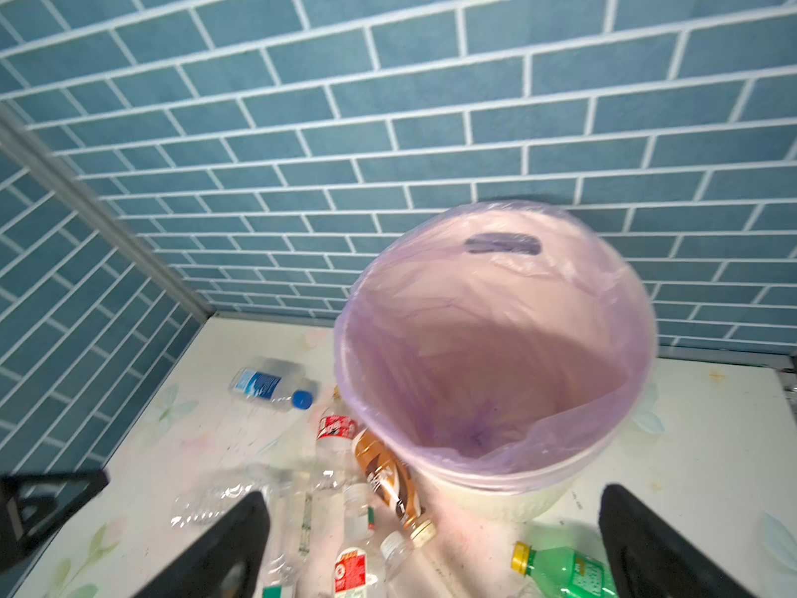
Would you say the brown bottle near column 390, row 480 is less than 55cm from the gripper's fingertips?
Answer: Yes.
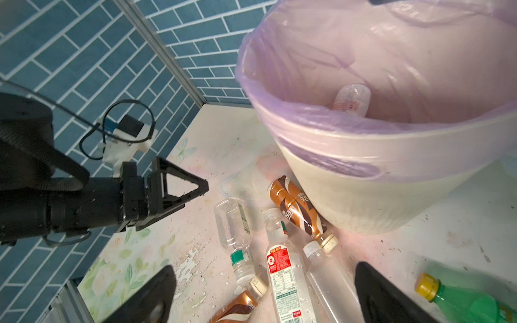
Would you say the yellow cap near column 428, row 284 is less than 65cm from the gripper's fingertips?
Answer: Yes.
